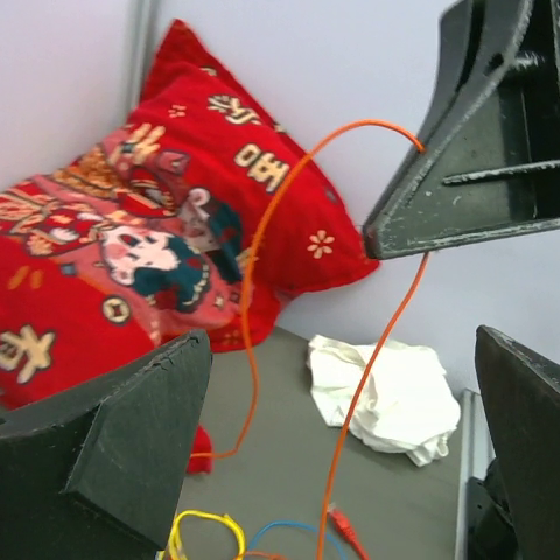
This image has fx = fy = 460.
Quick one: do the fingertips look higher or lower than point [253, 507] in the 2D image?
higher
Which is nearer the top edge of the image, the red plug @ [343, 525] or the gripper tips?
the gripper tips
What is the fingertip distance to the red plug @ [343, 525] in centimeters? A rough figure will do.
~42cm
